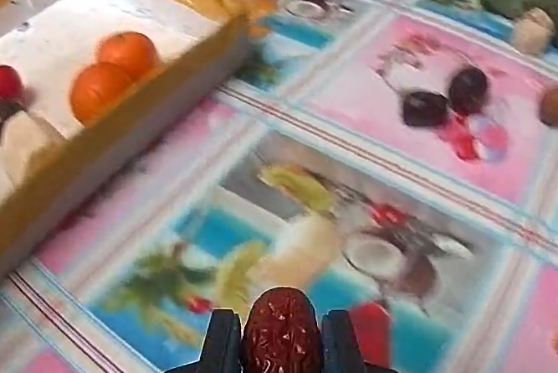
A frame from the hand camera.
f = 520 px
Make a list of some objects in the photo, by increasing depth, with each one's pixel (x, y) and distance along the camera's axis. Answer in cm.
1. orange fruit: [99, 85], 23.7 cm
2. orange fruit: [135, 53], 26.3 cm

